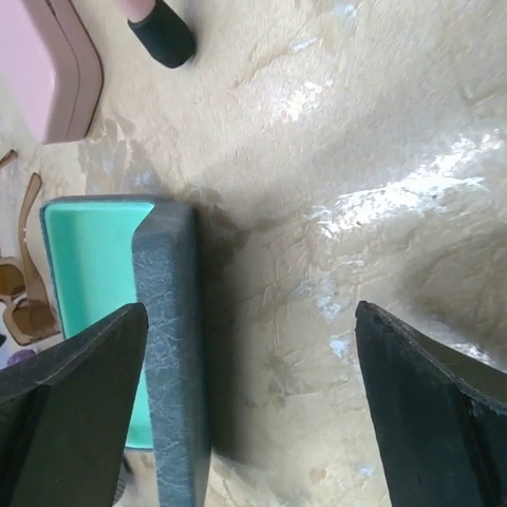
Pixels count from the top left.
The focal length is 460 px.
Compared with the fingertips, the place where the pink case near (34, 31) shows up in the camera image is higher.
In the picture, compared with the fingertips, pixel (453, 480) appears lower.
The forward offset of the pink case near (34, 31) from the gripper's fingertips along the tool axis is 178 mm.
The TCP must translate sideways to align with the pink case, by 116 mm left.
